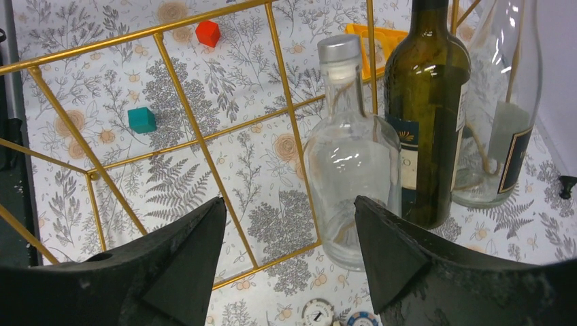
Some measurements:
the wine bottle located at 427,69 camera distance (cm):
24.8
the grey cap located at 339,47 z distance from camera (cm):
21.4
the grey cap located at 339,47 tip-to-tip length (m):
0.031
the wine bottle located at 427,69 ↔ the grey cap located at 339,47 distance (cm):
8.7
